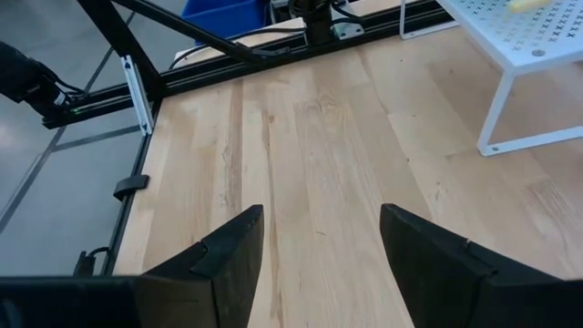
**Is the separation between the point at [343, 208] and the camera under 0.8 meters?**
Yes.

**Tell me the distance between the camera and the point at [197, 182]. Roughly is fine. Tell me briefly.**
0.46 meters.

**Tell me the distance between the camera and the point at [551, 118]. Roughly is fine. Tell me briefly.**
The point at [551, 118] sits about 0.38 meters away.

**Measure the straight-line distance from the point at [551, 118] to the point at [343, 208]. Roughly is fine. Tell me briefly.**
It's about 0.30 meters.

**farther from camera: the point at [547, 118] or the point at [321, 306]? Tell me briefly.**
The point at [547, 118] is farther.

